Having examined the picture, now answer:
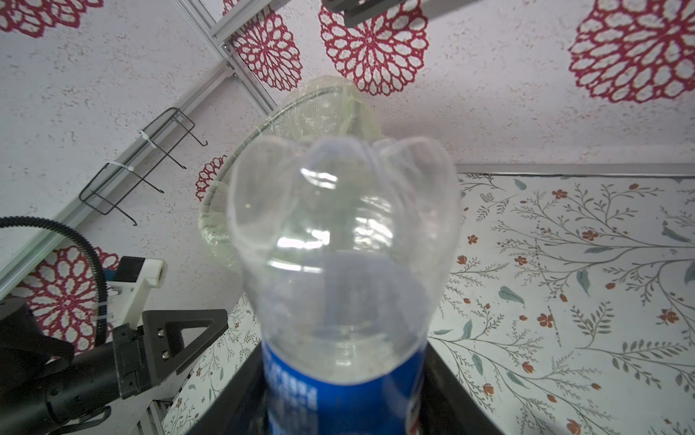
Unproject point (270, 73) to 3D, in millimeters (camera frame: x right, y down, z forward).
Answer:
(-191, -338, 631)

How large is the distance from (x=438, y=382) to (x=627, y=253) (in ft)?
1.365

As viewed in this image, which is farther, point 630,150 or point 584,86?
point 630,150

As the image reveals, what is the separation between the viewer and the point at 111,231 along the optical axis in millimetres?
512

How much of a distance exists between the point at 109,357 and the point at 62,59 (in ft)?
1.688

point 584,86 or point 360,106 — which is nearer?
point 360,106

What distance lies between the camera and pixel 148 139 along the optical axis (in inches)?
20.24

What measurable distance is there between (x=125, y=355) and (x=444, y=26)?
561mm

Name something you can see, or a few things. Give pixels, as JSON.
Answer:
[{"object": "blue-label bottle", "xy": [344, 241]}]

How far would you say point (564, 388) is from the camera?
0.904ft

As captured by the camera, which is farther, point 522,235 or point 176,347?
point 522,235

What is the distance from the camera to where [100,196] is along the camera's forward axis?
1.524 ft

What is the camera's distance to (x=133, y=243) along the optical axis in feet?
1.777

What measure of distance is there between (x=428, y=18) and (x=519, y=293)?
16.01 inches

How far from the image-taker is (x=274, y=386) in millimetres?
67

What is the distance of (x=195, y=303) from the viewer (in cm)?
65.2

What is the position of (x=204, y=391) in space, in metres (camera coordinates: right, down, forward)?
(-0.310, 0.367, 0.536)

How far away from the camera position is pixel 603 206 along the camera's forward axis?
355 millimetres
